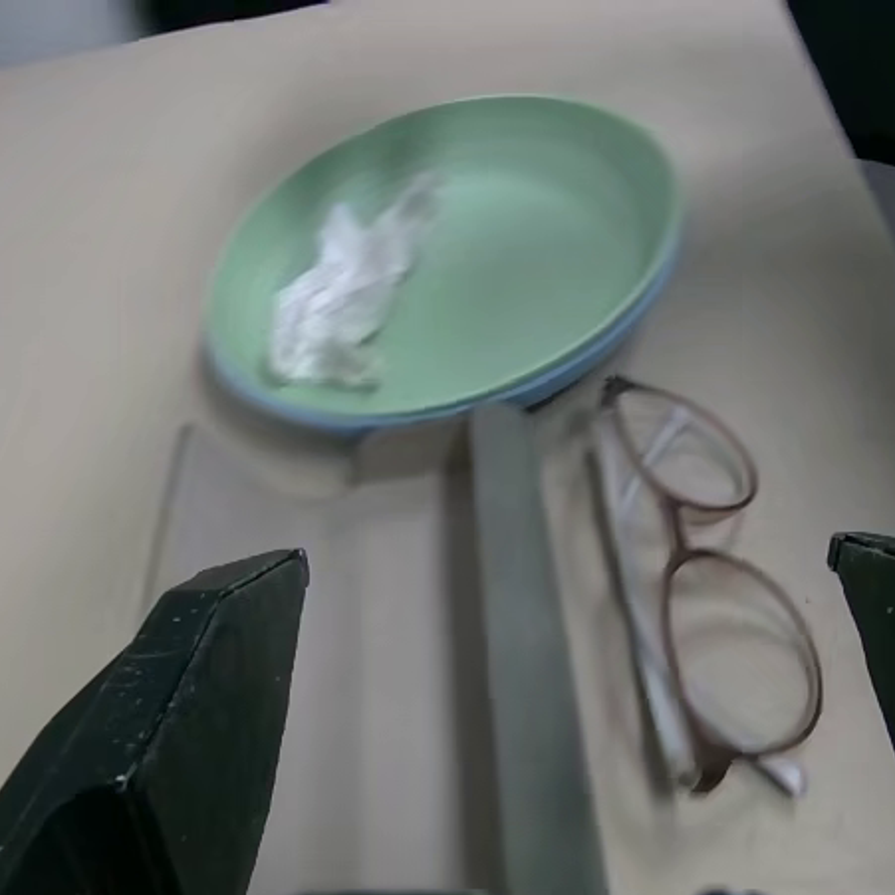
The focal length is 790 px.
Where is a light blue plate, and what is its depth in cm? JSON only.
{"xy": [354, 411], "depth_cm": 26.1}
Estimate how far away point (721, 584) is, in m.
0.211
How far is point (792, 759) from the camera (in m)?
0.183
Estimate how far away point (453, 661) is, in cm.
21.9
